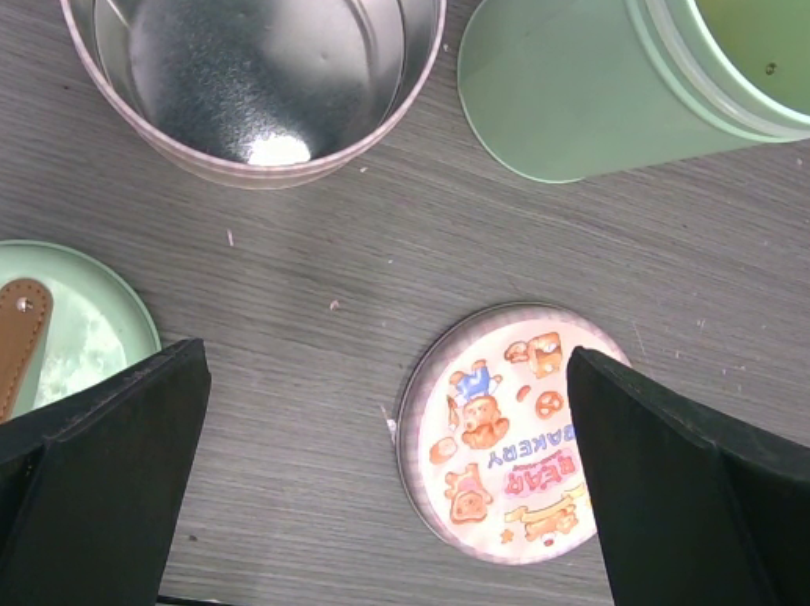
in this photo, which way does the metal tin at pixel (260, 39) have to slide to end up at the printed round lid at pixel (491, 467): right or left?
right

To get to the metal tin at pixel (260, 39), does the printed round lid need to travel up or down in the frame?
up

